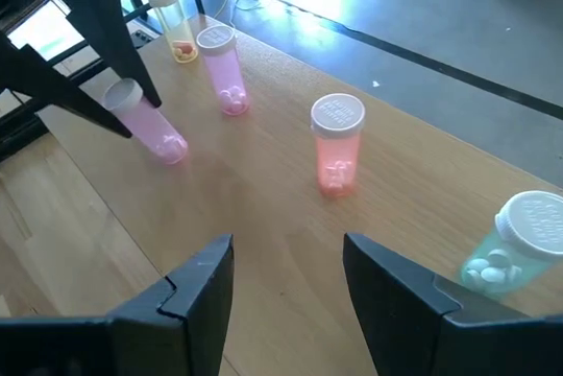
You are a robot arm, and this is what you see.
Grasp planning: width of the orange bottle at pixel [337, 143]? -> Approximately 2.4 cm.
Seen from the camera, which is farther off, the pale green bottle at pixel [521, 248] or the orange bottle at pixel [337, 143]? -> The orange bottle is further.
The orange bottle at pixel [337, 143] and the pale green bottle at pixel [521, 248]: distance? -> It comes to 8.7 cm.
